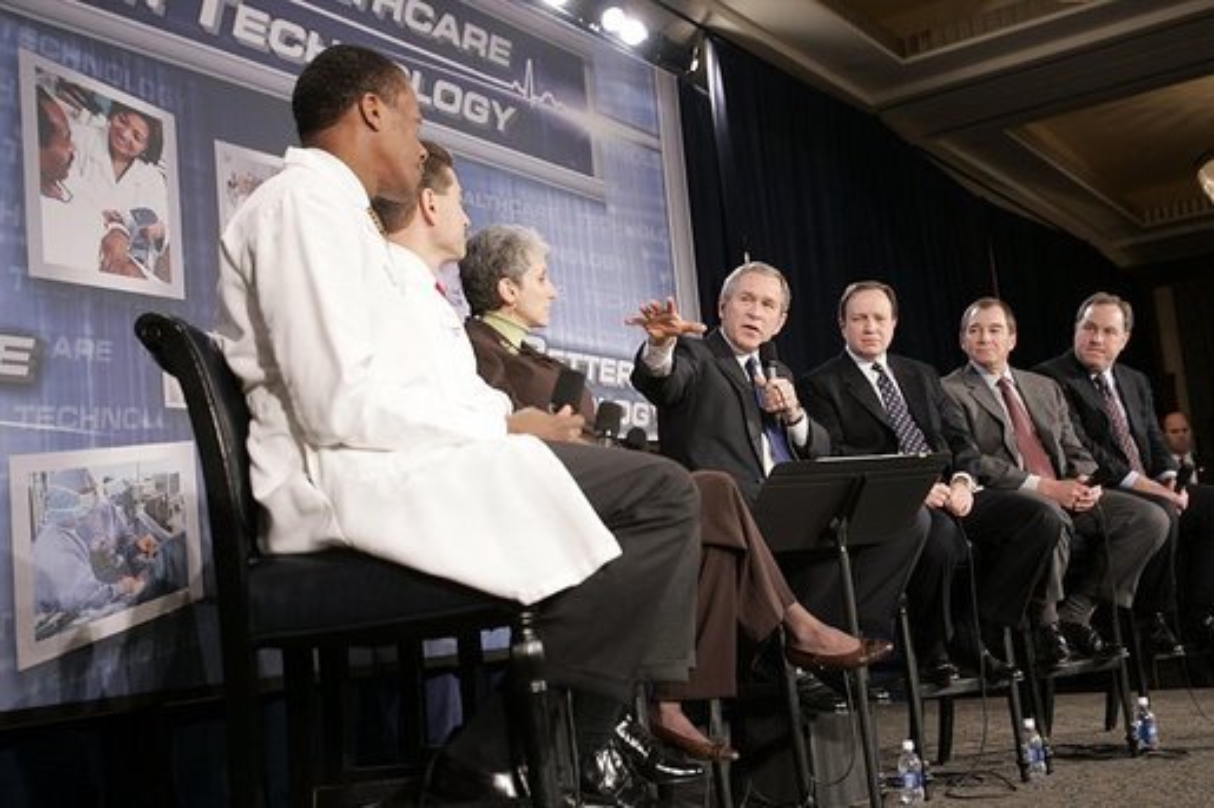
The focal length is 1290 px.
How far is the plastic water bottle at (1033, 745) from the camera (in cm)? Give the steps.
Opposite edges: (1027, 718), (1038, 779)
Real span ~ 17.6 cm
Span in pixels = sqrt((1038 - 1027)**2 + (779 - 718)**2) = 62 px
Distance = focal length * real span / span in pixels = 1290 * 17.6 / 62 = 366.2 cm
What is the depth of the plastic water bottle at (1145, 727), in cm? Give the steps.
Opposite edges: (1140, 695), (1148, 751)
Real span ~ 16.8 cm
Span in pixels = sqrt((1148 - 1140)**2 + (751 - 695)**2) = 57 px
Distance = focal length * real span / span in pixels = 1290 * 16.8 / 57 = 380.2 cm
